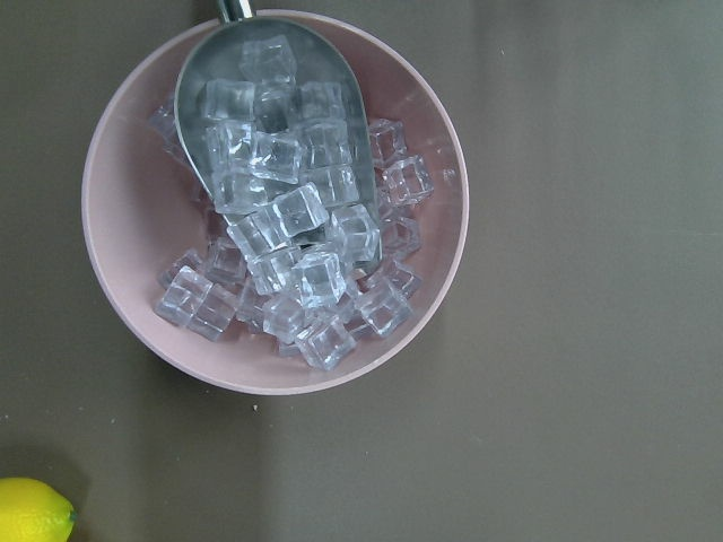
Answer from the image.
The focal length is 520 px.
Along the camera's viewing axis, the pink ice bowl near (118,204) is 29.0 cm out.
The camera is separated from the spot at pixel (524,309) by 37.3 cm.
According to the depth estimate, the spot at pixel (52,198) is 36.4 cm from the camera.
